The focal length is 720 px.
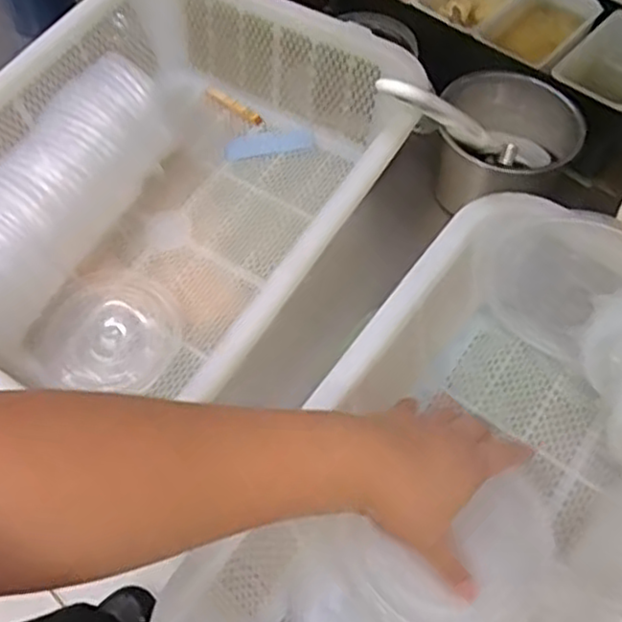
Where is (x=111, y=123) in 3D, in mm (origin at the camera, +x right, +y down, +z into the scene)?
(-166, -156, 581)

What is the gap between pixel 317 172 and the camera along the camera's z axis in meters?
0.652

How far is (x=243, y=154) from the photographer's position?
2.216 ft

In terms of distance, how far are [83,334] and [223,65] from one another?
0.291 metres

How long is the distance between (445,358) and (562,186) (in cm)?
22.8

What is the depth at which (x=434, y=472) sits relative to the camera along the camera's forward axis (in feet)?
1.372

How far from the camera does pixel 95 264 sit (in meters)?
0.598

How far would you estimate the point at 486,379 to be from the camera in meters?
0.572

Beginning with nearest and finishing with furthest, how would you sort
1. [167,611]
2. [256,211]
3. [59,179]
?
1. [167,611]
2. [59,179]
3. [256,211]

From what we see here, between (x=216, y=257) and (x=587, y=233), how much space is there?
0.296 m

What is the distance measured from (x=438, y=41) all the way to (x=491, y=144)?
15.1cm

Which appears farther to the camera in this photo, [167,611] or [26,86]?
[26,86]

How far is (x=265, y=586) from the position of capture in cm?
48.9

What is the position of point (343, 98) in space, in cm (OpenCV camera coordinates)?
(2.9, -18.9, 62.5)

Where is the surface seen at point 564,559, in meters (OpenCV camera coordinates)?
(0.153, 0.149, 0.457)

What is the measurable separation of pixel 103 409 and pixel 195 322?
0.277 meters

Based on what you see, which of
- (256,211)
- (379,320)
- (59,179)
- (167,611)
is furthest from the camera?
(256,211)

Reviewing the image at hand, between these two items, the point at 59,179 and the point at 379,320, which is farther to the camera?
the point at 59,179

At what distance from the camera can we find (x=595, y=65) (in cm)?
70.3

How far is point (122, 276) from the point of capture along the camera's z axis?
2.004 ft

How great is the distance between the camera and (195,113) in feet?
2.185

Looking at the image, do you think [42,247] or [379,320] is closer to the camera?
[379,320]

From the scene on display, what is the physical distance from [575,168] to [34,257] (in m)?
0.491
